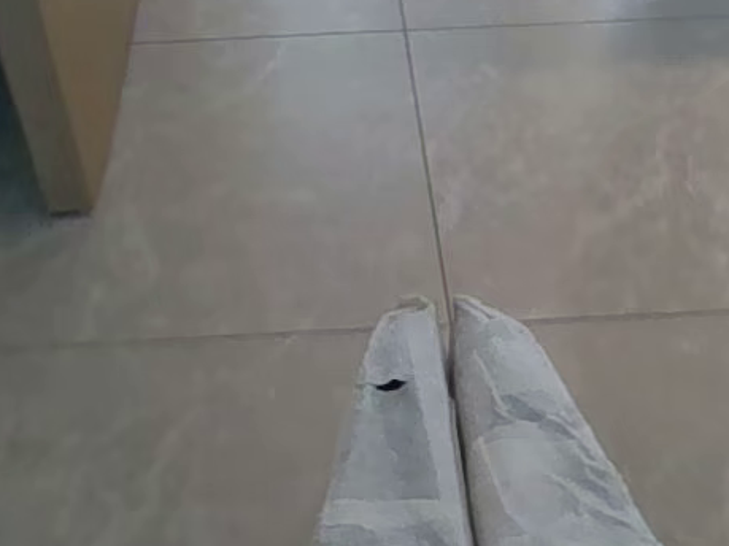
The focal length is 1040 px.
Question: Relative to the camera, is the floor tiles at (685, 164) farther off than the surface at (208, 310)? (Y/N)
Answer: Y.

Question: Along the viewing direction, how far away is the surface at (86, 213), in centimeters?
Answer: Approx. 121.9 cm.

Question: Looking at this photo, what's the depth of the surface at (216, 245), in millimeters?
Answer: Approx. 1178 mm.

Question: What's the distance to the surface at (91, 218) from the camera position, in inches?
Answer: Approx. 47.9 in.

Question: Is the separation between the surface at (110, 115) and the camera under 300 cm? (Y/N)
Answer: Y.

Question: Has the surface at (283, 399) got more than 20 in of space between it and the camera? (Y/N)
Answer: Y.

